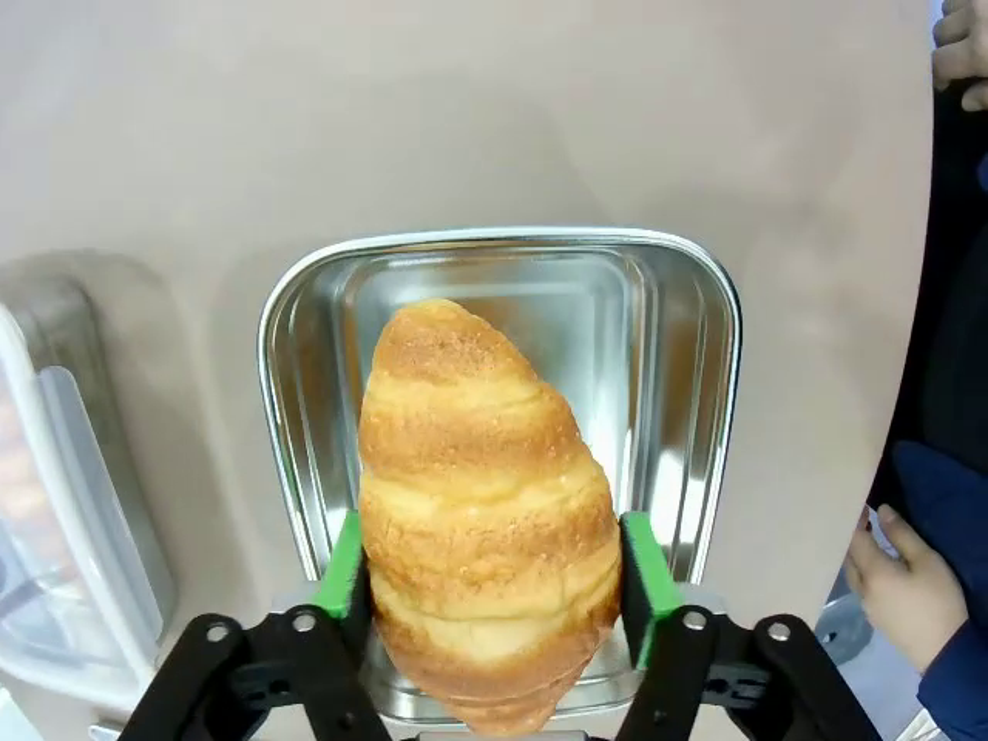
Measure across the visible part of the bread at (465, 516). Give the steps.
Real span: about 5.3 cm
Opposite edges: (361, 527), (610, 502)
Apparent span = sqrt((610 - 361)^2 + (527 - 502)^2) = 250 px
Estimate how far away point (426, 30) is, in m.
0.155
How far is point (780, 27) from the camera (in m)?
0.155
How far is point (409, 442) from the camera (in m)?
0.108
